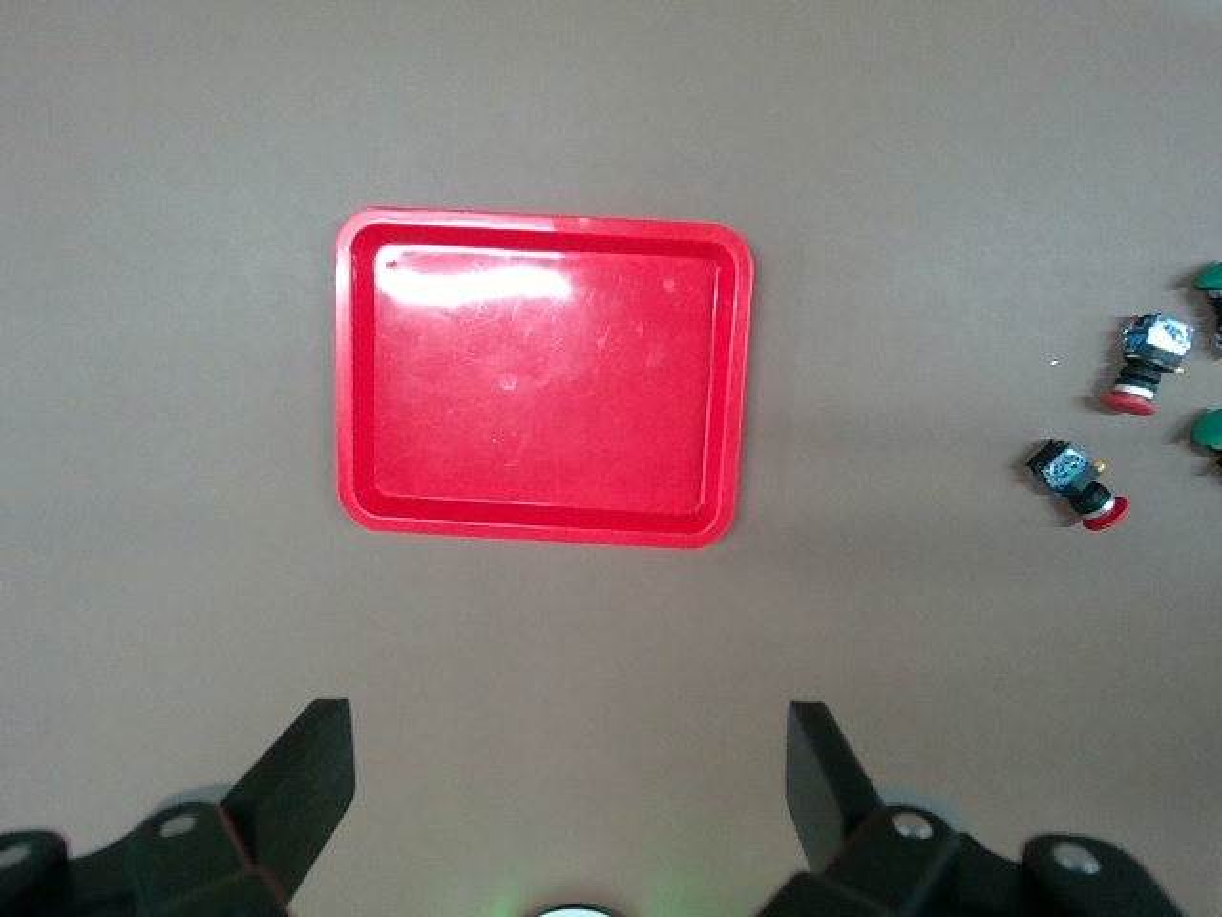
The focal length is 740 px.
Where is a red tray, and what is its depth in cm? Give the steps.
Pixel: (545, 383)
Edge pixels: (336, 367), (746, 388)
Span in pixels = √((746 − 336)² + (388 − 367)²) = 411 px
Physical span ≈ 33.6 cm
Distance from the camera = focal length × physical span ÷ span in pixels = 740 × 33.6 ÷ 411 = 60.5 cm
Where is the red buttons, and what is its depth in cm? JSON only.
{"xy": [1077, 476], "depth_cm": 61.4}
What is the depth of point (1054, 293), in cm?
61.5
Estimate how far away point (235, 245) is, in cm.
61.4
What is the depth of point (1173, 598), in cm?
66.2
